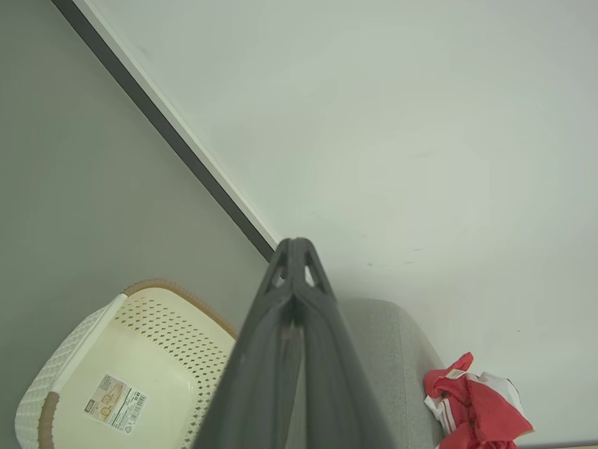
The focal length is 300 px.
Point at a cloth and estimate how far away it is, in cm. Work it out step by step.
Pixel: (473, 403)
Edges: (439, 422), (516, 390)
Apparent span = sqrt((516 - 439)^2 + (422 - 390)^2) = 83 px
Real span: about 14.5 cm
Depth = focal length * real span / apparent span = 300 * 14.5 / 83 = 52.4 cm
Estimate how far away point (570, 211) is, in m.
0.61
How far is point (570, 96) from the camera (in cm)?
49.3
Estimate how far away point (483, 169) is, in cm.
59.4
